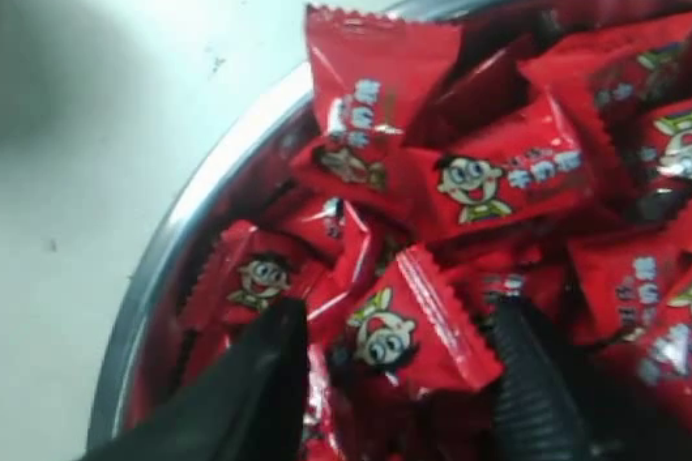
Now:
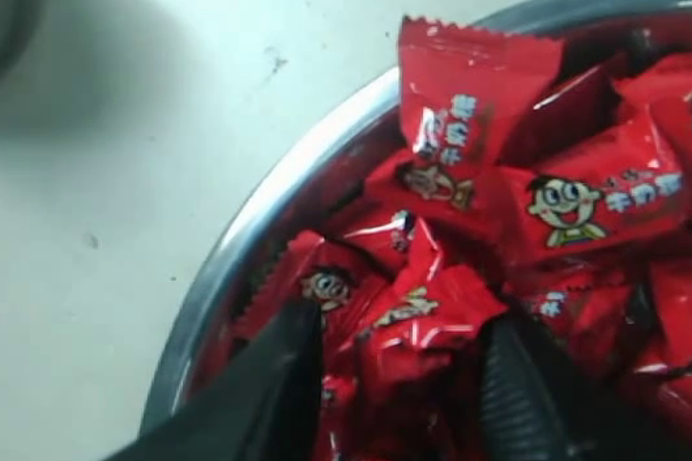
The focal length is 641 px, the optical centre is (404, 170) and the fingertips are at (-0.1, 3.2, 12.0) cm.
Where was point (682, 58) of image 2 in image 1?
[579, 37]
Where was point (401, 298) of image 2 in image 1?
[341, 283]
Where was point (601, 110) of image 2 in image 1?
[518, 90]
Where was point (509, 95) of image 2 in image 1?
[412, 80]
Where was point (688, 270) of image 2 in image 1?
[603, 244]
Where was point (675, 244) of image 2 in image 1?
[591, 218]
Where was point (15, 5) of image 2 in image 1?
out of view
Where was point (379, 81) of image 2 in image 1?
[298, 72]
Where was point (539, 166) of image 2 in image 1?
[450, 147]
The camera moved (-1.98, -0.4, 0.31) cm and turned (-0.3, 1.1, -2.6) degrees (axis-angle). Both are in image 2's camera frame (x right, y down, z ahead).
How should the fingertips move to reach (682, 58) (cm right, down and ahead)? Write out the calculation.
Same point in image 1: (579, 37)
Lens distortion: small
Without the rotation = (579, 37) rotated by (0.3, -1.1, 2.6) degrees = (572, 42)
Disparity in x = 572 − 682 = -110 px
Pixels from centre = 572 − 404 = 168 px
Depth = (focal length × move right − pixels from centre × move ahead) / disparity = (641 × (-1.98) − 168 × 0.31) / (-110) = (-1269.18 − 52.08) / (-110) = -1321.26 / (-110) = 12.0 cm
Right of the camera = (x − centre x) × depth / focal length = (682 − 404) × 12.0 / 641 = 5.2 cm
Down from the camera = (y − centre y) × depth / focal length = (58 − 170) × 12.0 / 641 = -2.1 cm
Offset = (right, down, depth) − fingertips = (5.2, -2.1, 12.0) − (-0.1, 3.2, 12.0) = (5.3, -5.3, 0.0) cm
Would the fingertips close on that exact spot? no
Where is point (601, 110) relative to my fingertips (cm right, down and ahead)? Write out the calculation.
Same point in image 1: (518, 90)
Lens distortion: small
Without the rotation = (518, 90) rotated by (0.3, -1.1, 2.6) degrees = (509, 92)
Disparity in x = 509 − 601 = -92 px
Pixels from centre = 509 − 404 = 105 px
Depth = (focal length × move right − pixels from centre × move ahead) / disparity = (641 × (-1.98) − 105 × 0.31) / (-92) = (-1269.18 − 32.55) / (-92) = -1301.73 / (-92) = 14.1 cm
Right of the camera = (x − centre x) × depth / focal length = (601 − 404) × 14.1 / 641 = 4.3 cm
Down from the camera = (y − centre y) × depth / focal length = (110 − 170) × 14.1 / 641 = -1.3 cm
Offset = (right, down, depth) − fingertips = (4.3, -1.3, 14.1) − (-0.1, 3.2, 12.0) = (4.4, -4.5, 2.1) cm
Would the fingertips close on that exact spot? no
